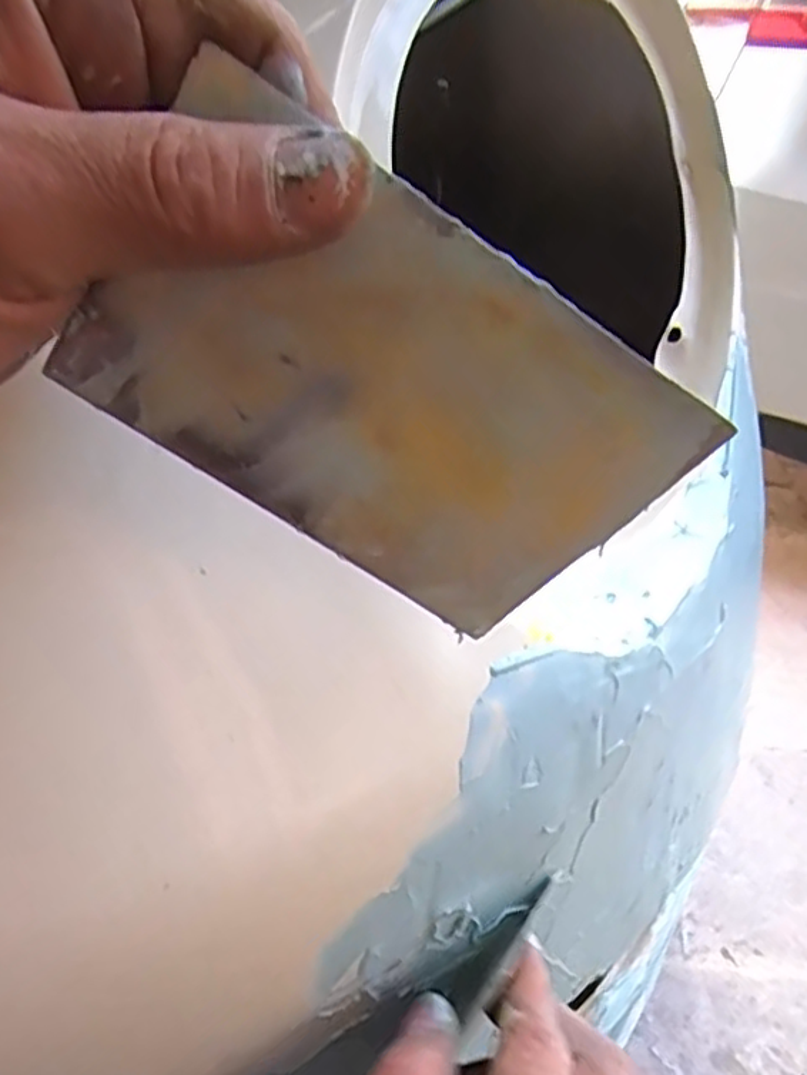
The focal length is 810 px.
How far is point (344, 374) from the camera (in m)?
0.173
